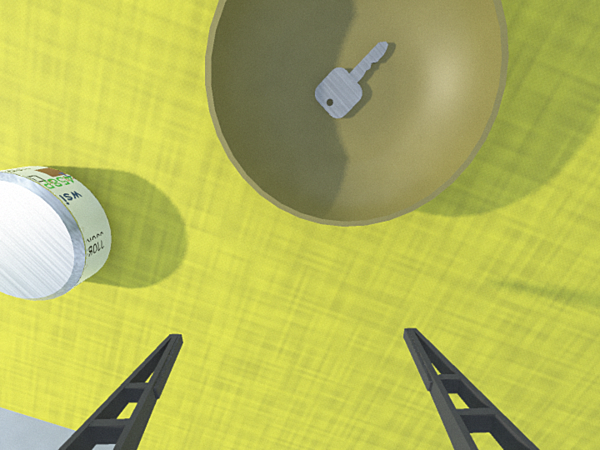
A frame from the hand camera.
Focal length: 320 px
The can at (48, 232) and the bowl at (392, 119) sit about 0.216 metres from each other.
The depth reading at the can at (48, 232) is 0.190 metres.
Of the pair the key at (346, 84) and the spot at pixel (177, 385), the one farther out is the spot at pixel (177, 385).
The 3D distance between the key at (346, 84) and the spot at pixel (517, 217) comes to 0.140 metres.
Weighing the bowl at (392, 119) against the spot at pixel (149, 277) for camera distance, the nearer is the bowl at (392, 119).
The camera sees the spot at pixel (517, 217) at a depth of 0.206 metres.
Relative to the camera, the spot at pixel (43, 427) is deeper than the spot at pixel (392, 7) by 0.260 metres.
